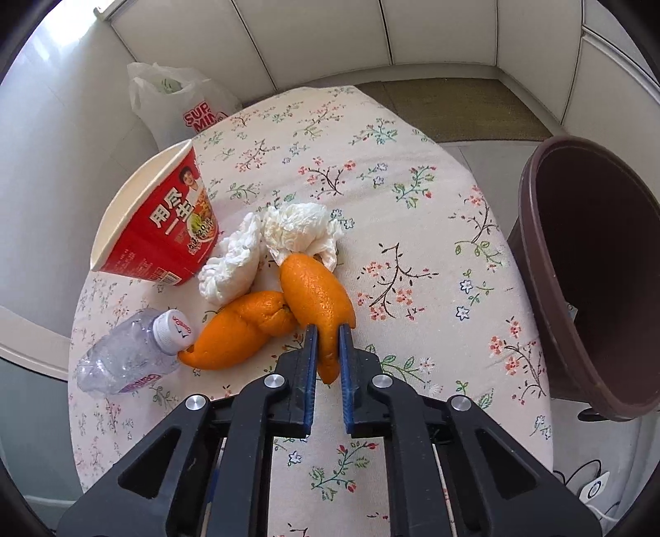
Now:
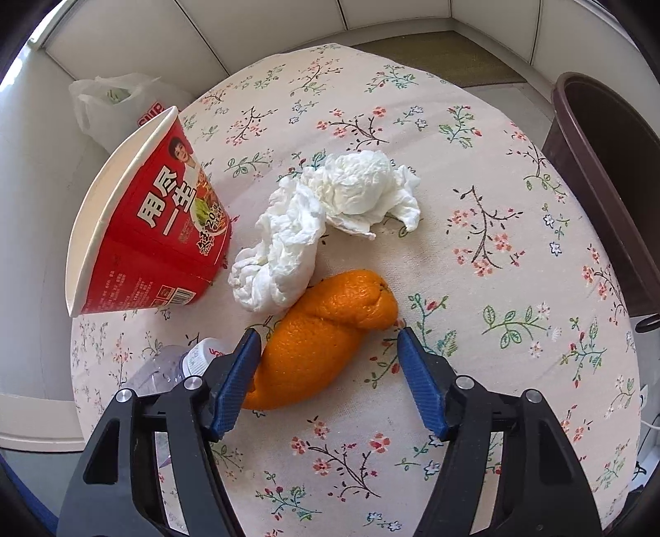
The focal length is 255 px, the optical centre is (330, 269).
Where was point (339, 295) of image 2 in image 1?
[252, 303]
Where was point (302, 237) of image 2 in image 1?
[237, 260]
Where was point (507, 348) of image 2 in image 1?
hidden
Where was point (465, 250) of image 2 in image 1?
[368, 295]
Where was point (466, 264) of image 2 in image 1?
[364, 306]
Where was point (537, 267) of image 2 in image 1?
[433, 326]
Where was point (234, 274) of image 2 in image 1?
[202, 273]
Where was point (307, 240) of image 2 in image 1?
[239, 263]
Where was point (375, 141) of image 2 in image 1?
[334, 192]
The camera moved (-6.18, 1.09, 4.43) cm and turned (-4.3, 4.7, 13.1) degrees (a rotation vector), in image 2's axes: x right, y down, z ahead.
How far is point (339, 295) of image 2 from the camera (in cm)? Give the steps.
Match in image 1: (252, 303)
Lens distortion: small
Without the rotation = (252, 303) rotated by (4.3, -4.7, -13.1) degrees = (237, 304)
Disparity in x = 237 - 339 = -102 px
Pixels from centre = 237 - 330 = -93 px
Depth = (focal length * move right - pixels from centre * move ahead) / disparity = (255 * (-6.18) - (-93) * 4.43) / (-102) = (-1575.9 - (-411.99)) / (-102) = -1163.91 / (-102) = 11.4 cm
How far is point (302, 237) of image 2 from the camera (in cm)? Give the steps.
Match in image 1: (237, 260)
Lens distortion: small
Without the rotation = (237, 260) rotated by (4.3, -4.7, -13.1) degrees = (211, 265)
Disparity in x = 211 - 302 = -91 px
Pixels from centre = 211 - 330 = -119 px
Depth = (focal length * move right - pixels from centre * move ahead) / disparity = (255 * (-6.18) - (-119) * 4.43) / (-91) = (-1575.9 - (-527.17)) / (-91) = -1048.73 / (-91) = 11.5 cm
